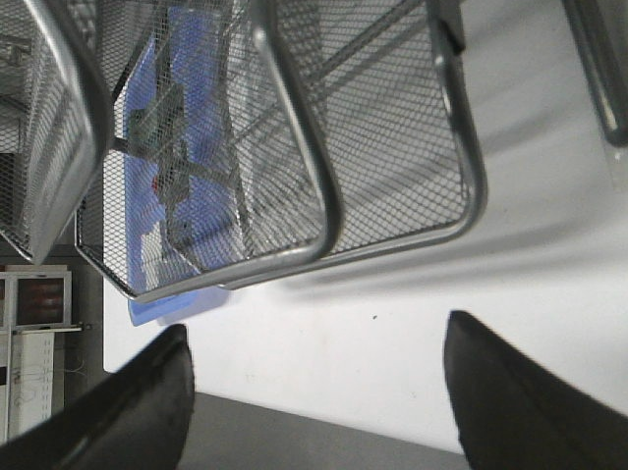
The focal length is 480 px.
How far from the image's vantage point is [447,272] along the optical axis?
0.229m

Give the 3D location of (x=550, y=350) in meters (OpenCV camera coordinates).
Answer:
(0.090, 0.044, 0.188)

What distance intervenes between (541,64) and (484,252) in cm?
8.0

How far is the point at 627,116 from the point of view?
16.4cm

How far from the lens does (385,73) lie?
0.258 metres

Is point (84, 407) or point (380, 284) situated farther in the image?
point (380, 284)

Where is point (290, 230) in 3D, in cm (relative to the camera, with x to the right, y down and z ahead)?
(-0.7, -0.2, 14.9)

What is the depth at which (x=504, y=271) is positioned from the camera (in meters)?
0.205

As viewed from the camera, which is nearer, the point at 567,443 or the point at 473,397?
the point at 567,443

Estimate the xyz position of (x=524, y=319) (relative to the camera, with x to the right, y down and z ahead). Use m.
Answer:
(0.084, 0.034, 0.197)

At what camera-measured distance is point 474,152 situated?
0.489 ft

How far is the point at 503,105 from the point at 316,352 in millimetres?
187

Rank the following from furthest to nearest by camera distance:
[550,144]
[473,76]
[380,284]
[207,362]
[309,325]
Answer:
1. [207,362]
2. [309,325]
3. [380,284]
4. [473,76]
5. [550,144]

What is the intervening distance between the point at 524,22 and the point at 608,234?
0.094 meters

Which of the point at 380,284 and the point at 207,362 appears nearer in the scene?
the point at 380,284

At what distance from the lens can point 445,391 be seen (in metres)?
0.229

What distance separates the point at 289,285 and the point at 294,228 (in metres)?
0.202

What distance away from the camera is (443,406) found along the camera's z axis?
0.230 m

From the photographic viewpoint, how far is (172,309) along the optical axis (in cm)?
49.4

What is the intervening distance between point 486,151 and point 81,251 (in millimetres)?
247

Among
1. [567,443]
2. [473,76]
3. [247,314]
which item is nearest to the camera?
[567,443]

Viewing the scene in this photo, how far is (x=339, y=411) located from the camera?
29.3cm

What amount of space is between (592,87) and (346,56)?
0.485ft
